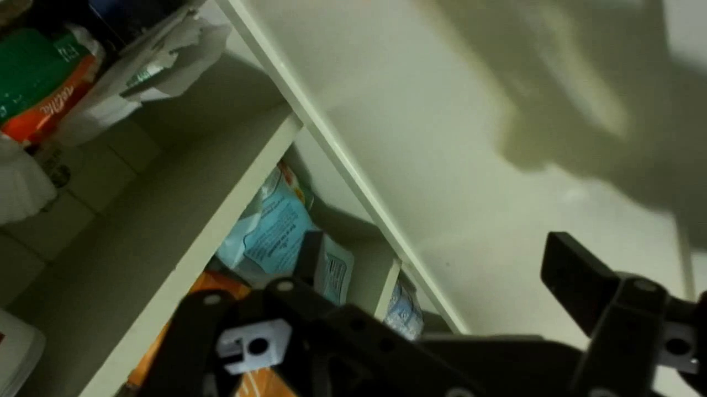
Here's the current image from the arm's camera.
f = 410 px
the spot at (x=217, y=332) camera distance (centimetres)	9.6
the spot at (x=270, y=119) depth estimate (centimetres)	44.8
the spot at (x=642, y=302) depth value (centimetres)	10.8
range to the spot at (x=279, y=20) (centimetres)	34.9
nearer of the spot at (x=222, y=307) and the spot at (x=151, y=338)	spot at (x=222, y=307)
